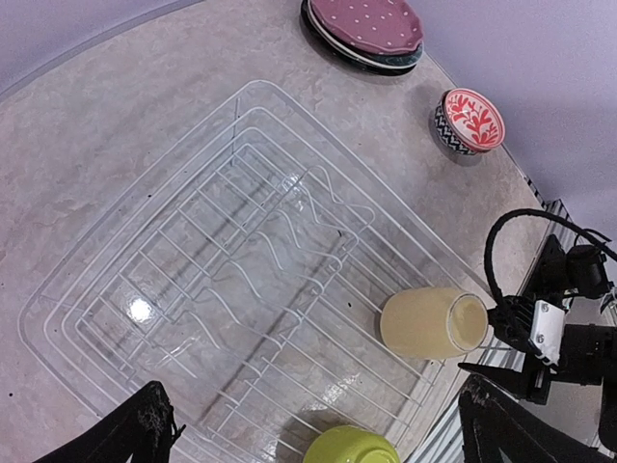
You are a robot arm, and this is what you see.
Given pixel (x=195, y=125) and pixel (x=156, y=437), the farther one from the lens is pixel (x=195, y=125).
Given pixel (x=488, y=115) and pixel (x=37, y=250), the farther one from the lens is pixel (x=488, y=115).
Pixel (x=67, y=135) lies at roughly 32.6 cm from the camera.
